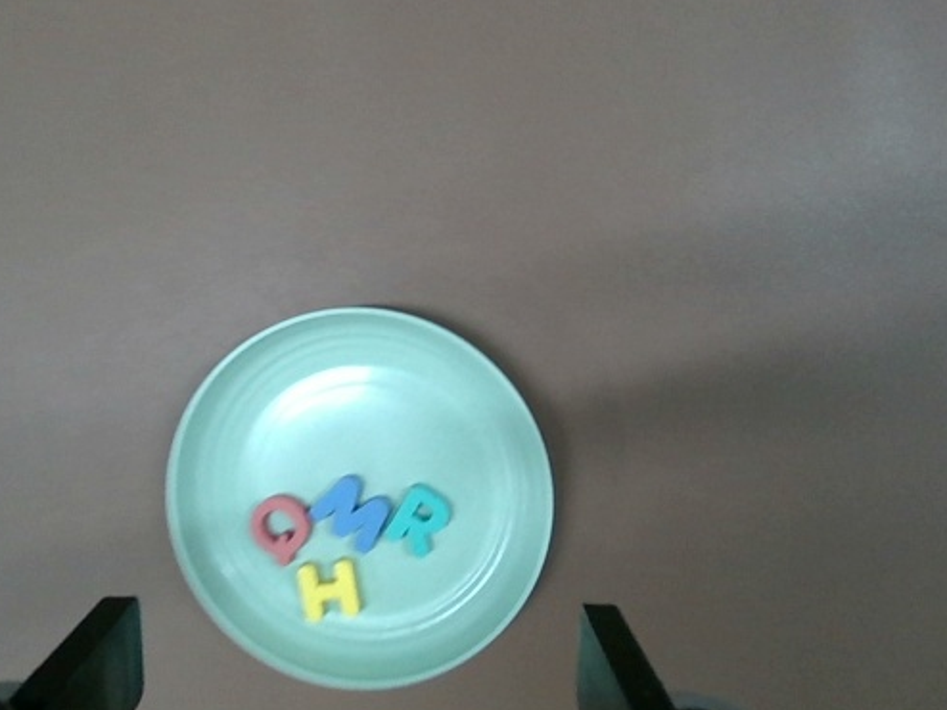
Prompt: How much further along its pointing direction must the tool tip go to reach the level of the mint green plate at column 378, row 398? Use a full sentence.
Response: Ignoring sideways offset, the mint green plate is ahead of the fingertips along the gripper's pointing direction by 235 millimeters.

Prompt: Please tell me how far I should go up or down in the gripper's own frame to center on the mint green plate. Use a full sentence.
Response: From the hand camera's perspective, the mint green plate is offset from the gripper centerline by 21 millimeters up.

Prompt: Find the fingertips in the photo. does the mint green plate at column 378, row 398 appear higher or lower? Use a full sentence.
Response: In the photo, the mint green plate at column 378, row 398 appears higher than the fingertips.

